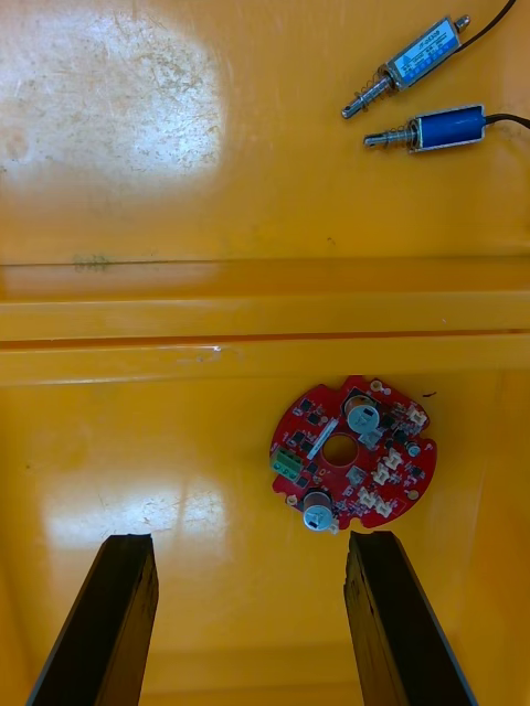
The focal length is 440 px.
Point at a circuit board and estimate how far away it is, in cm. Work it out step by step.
Location: (389, 464)
Endpoints: (283, 417), (425, 488)
Size in pixels = √((425 - 283)² + (488 - 417)²) = 159 px
Actual size ≈ 9.2 cm
Distance from the camera = focal length × actual size / size in pixels = 440 × 9.2 / 159 = 25.5 cm
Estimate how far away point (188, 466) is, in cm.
25.2
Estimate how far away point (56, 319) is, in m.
0.159
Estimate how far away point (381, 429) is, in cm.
23.7
